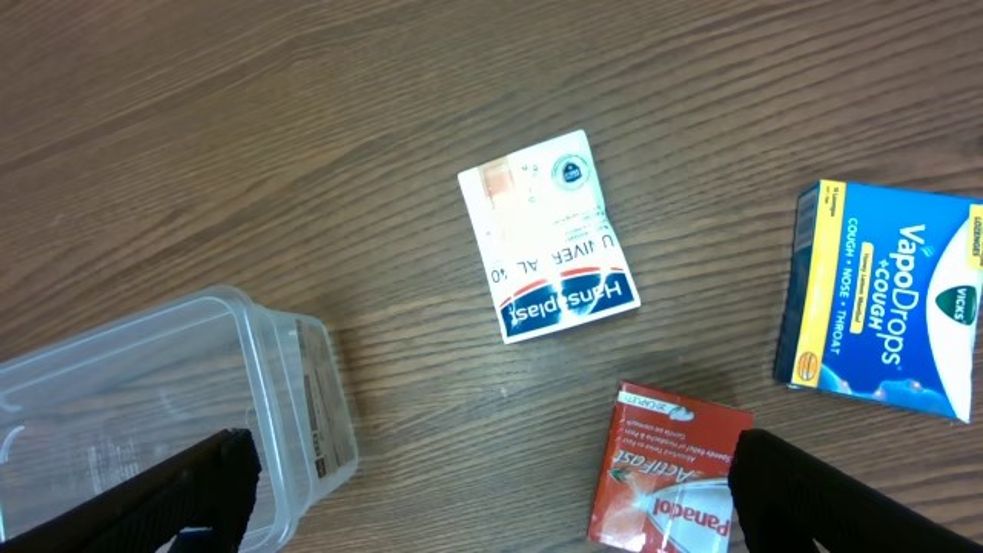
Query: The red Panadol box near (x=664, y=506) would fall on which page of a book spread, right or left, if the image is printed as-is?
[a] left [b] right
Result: b
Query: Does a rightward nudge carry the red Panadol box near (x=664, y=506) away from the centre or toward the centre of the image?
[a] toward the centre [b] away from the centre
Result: b
